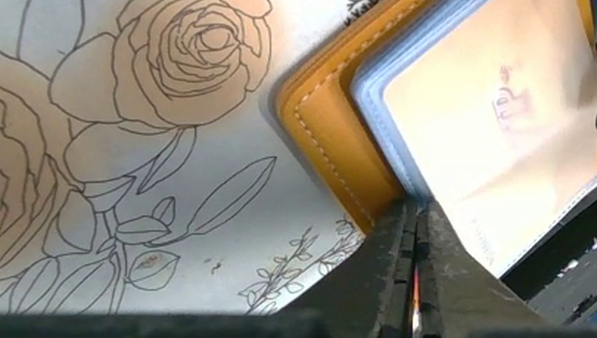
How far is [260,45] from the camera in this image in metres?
0.108

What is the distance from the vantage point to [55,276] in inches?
4.38

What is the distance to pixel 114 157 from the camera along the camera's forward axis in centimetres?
10.5

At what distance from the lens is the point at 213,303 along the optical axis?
0.134m

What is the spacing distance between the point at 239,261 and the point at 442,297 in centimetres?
5.6

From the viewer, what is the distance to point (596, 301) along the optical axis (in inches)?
10.64

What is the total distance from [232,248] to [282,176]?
1.7 cm

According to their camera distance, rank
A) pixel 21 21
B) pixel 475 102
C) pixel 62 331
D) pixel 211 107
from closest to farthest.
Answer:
pixel 62 331 → pixel 21 21 → pixel 211 107 → pixel 475 102

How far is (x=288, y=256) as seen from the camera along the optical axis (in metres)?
0.140

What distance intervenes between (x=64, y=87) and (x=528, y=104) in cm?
9.9

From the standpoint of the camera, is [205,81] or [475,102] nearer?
[205,81]

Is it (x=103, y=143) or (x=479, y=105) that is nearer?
(x=103, y=143)

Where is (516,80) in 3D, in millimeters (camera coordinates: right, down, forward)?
(49, -20, 137)

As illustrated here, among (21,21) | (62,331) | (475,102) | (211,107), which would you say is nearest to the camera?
(62,331)

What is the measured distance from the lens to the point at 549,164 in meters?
0.163

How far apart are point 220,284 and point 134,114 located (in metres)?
0.044

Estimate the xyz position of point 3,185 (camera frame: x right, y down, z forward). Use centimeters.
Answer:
(-4.0, 0.2, 9.9)

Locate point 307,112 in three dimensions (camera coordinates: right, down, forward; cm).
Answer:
(0.2, -1.0, 11.7)

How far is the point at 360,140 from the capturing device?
0.126 metres

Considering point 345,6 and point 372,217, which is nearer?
point 345,6

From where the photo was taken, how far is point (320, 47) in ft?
0.378

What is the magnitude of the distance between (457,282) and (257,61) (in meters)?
0.050

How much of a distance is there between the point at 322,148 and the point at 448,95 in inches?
1.14
